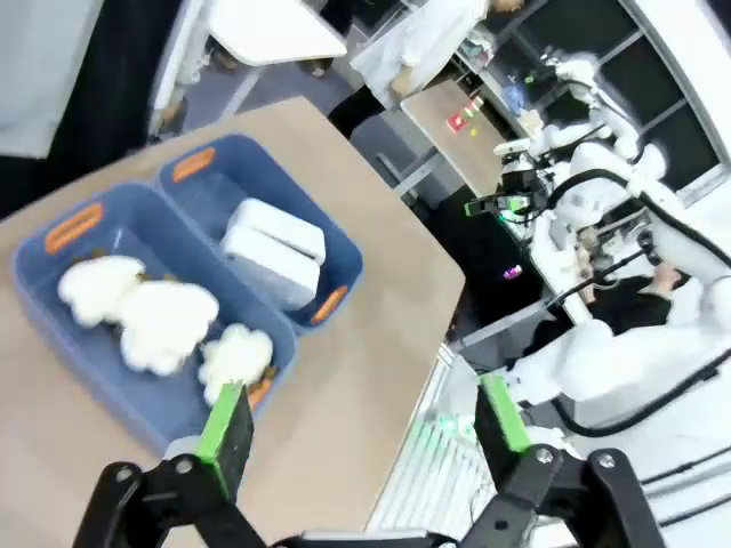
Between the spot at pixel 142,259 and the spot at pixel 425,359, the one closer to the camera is the spot at pixel 142,259.
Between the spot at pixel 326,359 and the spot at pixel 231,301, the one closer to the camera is the spot at pixel 231,301.
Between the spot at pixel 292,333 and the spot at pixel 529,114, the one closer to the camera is the spot at pixel 292,333.
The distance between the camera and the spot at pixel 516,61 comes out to 381.4 cm.
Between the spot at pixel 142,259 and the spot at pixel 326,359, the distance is 29.1 cm.
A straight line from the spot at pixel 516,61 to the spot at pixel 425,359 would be 423.7 cm long.
